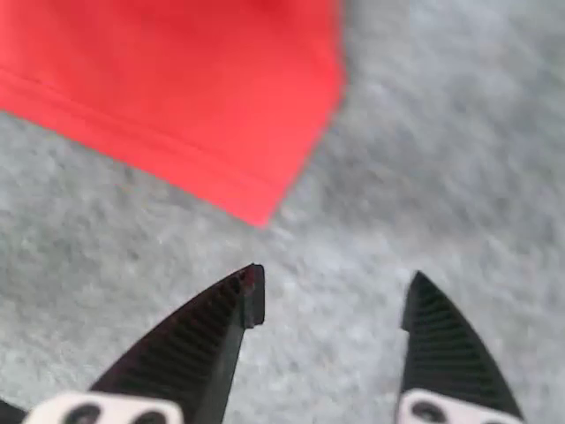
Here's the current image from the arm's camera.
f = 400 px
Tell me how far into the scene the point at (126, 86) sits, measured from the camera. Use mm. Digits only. 124
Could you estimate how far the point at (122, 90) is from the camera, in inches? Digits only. 4.9
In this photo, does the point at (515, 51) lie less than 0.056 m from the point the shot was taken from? nope
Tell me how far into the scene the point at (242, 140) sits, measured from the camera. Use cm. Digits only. 13.1
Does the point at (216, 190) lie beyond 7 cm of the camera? yep
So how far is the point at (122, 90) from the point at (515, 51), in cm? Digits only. 11.8
